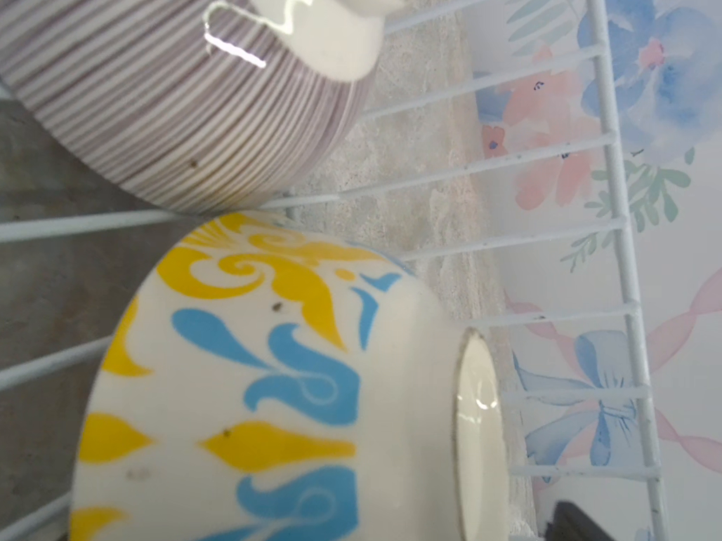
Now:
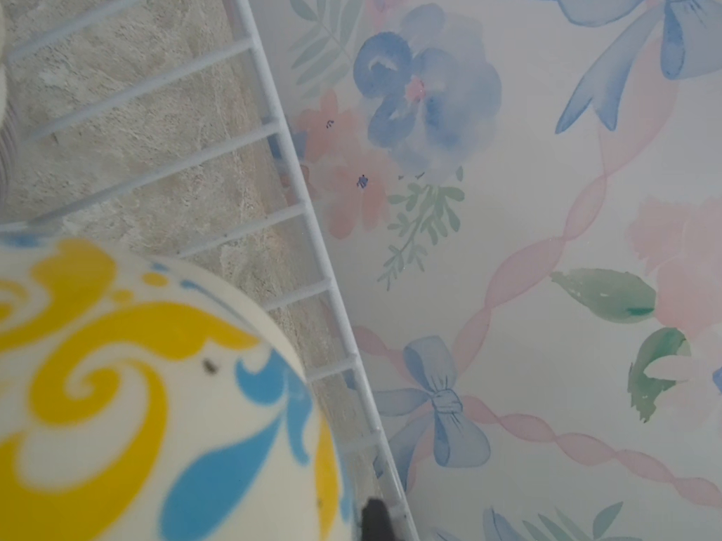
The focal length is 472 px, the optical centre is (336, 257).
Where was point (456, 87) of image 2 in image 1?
[707, 55]
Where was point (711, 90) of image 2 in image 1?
out of view
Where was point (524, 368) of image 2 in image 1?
out of view
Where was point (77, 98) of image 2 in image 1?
hidden
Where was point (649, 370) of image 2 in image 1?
out of view
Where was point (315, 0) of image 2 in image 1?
out of view
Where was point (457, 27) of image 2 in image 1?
out of view
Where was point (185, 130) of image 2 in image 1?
[417, 71]
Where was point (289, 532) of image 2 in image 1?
moved
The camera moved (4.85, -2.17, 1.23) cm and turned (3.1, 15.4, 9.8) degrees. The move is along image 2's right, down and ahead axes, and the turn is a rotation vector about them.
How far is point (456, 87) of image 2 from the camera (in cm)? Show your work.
Same point in image 1: (707, 55)
Lens distortion: small, but non-square pixels can throw off triangulation
Depth ≈ 45.9 cm
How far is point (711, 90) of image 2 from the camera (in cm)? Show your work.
Same point in image 1: out of view, so can't triangulate
Depth ≈ 39.8 cm
